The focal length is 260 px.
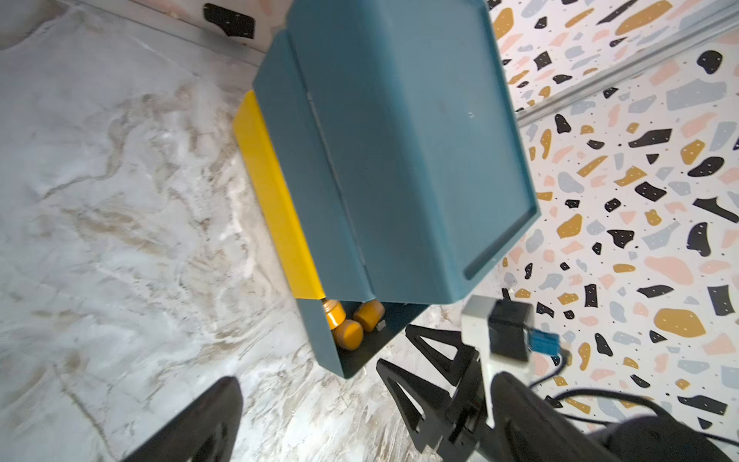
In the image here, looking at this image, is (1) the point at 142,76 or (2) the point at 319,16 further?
(1) the point at 142,76

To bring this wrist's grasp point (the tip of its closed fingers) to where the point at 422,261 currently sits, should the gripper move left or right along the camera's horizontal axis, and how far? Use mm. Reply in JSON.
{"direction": "right", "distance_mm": 36}

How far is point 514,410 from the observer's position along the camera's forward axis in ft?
0.261

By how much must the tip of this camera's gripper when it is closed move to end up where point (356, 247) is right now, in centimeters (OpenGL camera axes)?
(-0.7, 4.6, -10.9)

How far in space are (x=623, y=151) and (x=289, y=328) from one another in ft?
2.411

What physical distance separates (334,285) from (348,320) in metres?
0.106

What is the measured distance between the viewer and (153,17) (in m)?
0.273

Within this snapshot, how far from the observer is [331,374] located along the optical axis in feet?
1.112

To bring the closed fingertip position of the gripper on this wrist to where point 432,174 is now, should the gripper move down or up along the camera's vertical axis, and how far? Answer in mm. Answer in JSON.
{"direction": "up", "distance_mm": 87}

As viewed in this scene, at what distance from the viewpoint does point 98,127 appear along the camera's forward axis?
9.03 inches

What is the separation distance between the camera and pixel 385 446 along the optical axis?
377mm

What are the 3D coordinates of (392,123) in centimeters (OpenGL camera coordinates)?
(1.5, 6.2, -14.5)

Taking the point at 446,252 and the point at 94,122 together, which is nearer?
the point at 446,252

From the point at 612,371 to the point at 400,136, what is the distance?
77.8cm

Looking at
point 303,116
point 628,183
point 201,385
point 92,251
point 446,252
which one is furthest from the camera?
point 628,183

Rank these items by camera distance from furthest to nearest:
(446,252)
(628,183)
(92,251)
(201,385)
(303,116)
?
1. (628,183)
2. (201,385)
3. (92,251)
4. (303,116)
5. (446,252)

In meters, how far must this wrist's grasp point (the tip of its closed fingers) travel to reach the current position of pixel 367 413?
0.324

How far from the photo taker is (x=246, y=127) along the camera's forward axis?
0.262 metres

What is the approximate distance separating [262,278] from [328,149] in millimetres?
178

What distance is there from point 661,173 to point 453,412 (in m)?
0.654

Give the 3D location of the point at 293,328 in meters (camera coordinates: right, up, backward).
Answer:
(-0.087, -0.099, -0.315)

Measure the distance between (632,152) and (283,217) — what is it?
71.2 centimetres

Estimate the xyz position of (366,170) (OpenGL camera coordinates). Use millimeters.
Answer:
(1, 43, -170)

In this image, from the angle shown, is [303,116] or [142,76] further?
[142,76]

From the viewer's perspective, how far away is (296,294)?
0.987ft

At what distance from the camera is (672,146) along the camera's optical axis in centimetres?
50.0

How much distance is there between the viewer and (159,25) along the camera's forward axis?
0.905ft
